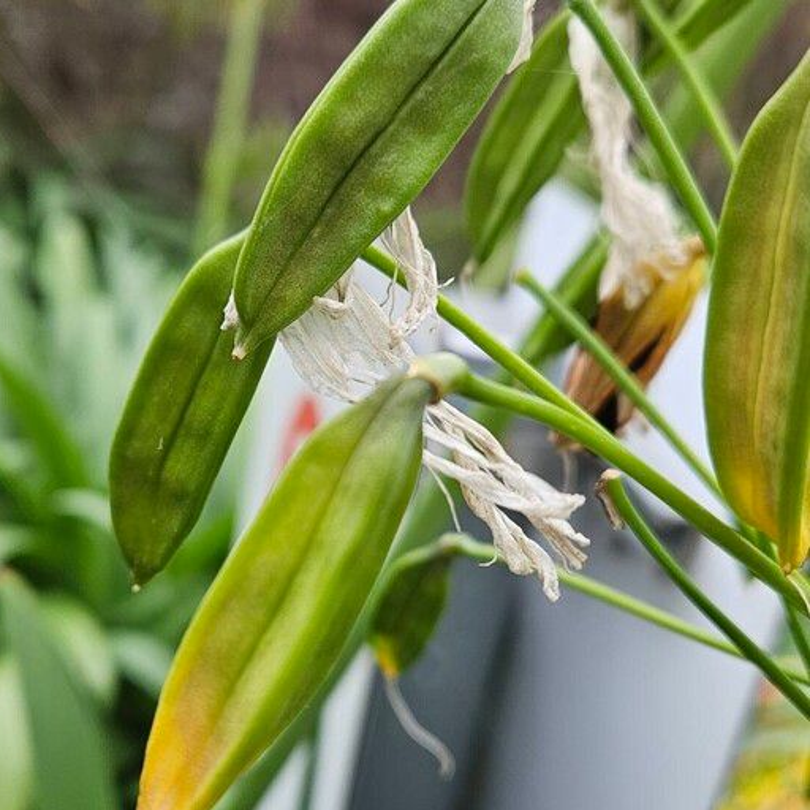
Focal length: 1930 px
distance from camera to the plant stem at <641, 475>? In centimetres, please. 16.3 cm
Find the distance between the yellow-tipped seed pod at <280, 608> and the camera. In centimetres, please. 15.5 cm
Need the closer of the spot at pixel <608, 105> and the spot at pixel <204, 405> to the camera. the spot at pixel <204, 405>
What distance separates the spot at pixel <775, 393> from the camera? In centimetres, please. 15.8 cm
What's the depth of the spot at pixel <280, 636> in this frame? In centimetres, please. 15.4 cm
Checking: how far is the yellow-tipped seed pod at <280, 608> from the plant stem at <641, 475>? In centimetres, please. 3.3 cm
